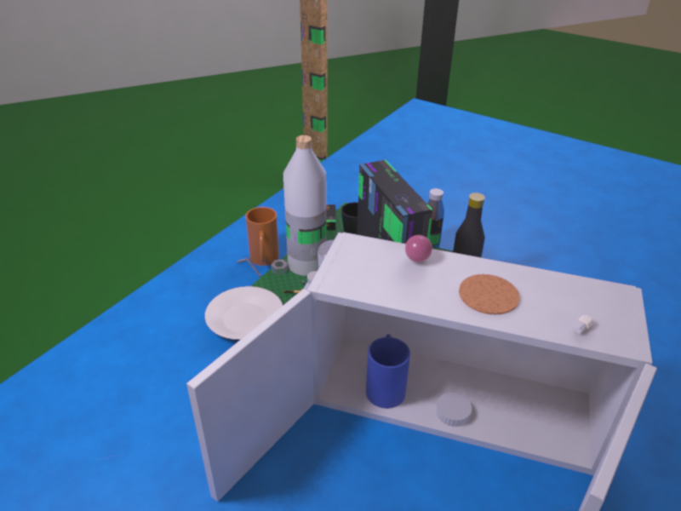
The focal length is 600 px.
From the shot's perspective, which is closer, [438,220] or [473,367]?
[473,367]

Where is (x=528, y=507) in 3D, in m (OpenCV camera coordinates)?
(0.282, 0.378, 0.894)

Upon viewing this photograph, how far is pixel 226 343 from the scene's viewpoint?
115.9 centimetres

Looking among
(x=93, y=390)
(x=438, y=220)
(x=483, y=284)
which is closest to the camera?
(x=483, y=284)

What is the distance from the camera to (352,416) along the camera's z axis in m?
1.024

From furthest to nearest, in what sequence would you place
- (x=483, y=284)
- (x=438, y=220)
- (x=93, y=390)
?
(x=438, y=220), (x=93, y=390), (x=483, y=284)

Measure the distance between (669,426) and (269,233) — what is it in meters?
0.846

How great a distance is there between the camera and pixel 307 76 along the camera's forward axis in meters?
2.595

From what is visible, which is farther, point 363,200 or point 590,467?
point 363,200

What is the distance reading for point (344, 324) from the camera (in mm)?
1131

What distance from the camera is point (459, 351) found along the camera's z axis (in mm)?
1085

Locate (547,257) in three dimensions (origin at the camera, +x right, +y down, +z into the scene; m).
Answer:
(0.484, 0.005, 1.392)

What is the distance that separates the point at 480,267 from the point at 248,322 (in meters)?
0.496

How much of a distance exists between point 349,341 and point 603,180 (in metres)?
0.977

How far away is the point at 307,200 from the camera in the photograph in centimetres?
120.9

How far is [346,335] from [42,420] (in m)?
0.548

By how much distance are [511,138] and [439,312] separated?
1203 millimetres

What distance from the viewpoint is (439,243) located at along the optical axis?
55.49 inches

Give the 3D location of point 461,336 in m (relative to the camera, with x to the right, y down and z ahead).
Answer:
(0.217, 0.145, 1.063)

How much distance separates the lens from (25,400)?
3.421 ft

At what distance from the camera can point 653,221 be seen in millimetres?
1521

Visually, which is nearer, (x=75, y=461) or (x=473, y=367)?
(x=75, y=461)

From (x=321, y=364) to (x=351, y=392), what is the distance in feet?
0.282
